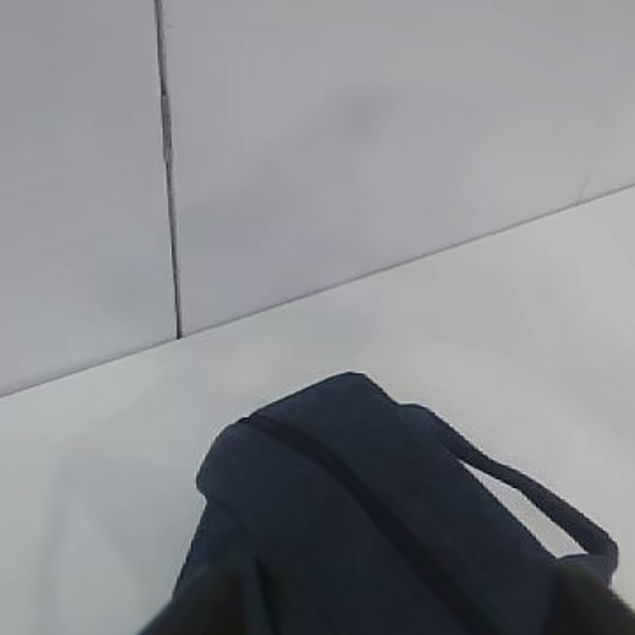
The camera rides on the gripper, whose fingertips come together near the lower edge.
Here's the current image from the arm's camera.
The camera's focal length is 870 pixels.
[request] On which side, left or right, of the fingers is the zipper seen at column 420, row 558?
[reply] Pretty sure it's right.
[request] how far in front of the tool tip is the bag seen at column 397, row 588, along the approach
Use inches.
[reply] Approximately 8.3 inches.
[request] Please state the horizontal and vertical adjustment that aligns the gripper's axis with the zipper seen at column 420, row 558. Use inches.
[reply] It's 0.6 inches right and 5.0 inches down in the gripper's frame.
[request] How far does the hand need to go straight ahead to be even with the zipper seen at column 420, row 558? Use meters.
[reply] 0.223 meters forward.
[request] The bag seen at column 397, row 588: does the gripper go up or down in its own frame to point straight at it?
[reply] In the gripper's own frame, pointing straight at the bag seen at column 397, row 588 requires the gripper to move down.
